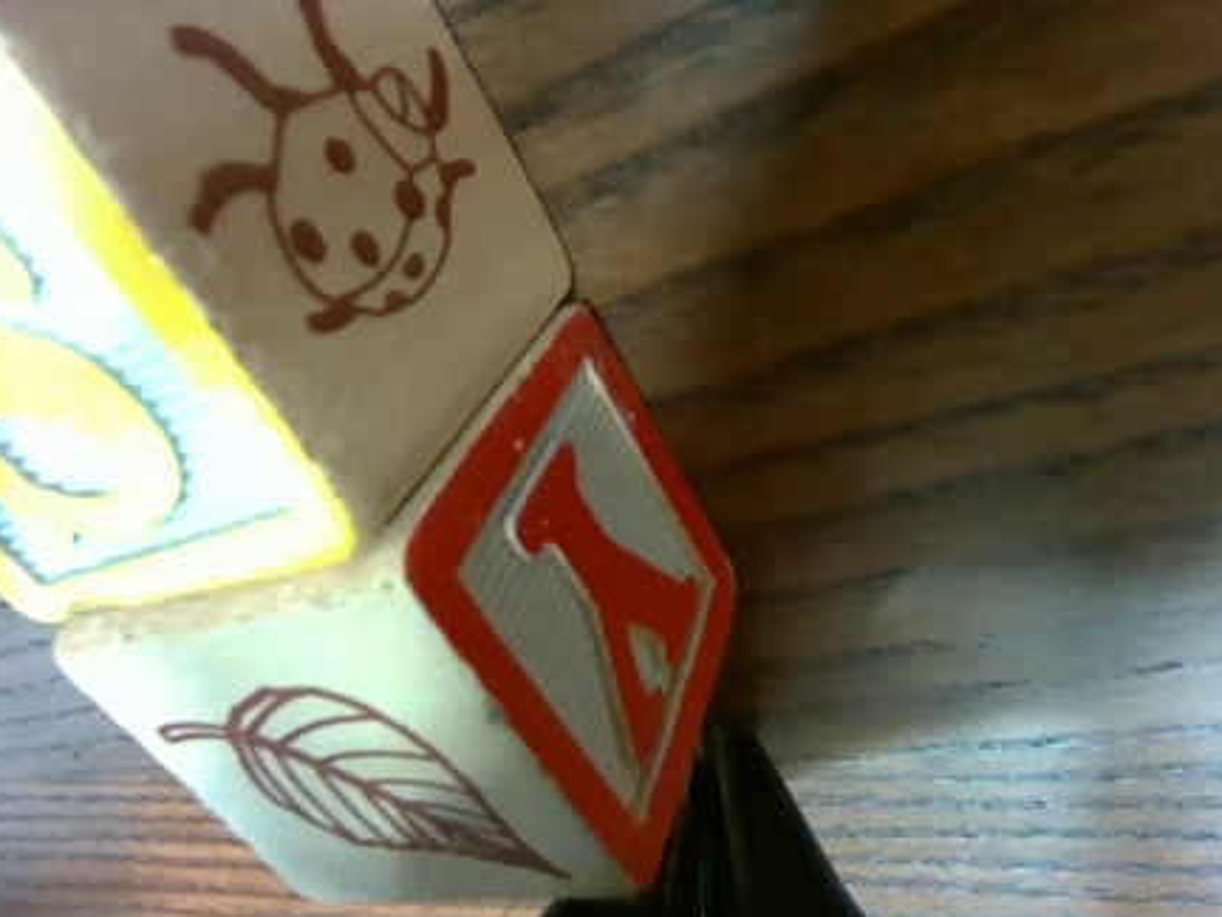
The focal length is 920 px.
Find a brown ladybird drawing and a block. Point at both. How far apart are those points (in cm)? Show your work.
Brown ladybird drawing: at (363, 247), depth: about 5.0 cm
Block: at (420, 708), depth: about 5.2 cm
Offset in the image plane: about 2.6 cm
Depth offset = 5.2 - 5.0 = 0.2 cm
Total distance = sqrt(offset in the image plane^2 + depth offset^2) = sqrt(2.6^2 + 0.2^2) = 2.6 cm
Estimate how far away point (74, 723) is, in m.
0.128
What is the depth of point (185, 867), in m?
0.146
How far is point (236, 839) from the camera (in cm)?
13.6
